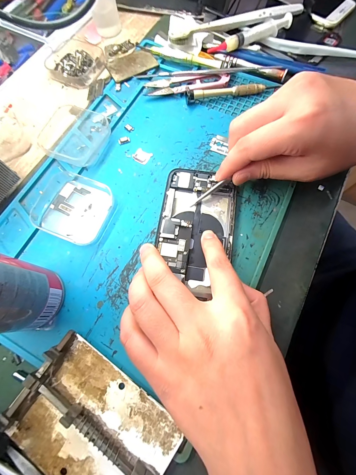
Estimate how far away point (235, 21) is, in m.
0.276
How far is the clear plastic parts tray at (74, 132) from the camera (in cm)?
23.9
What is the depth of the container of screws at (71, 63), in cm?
27.8
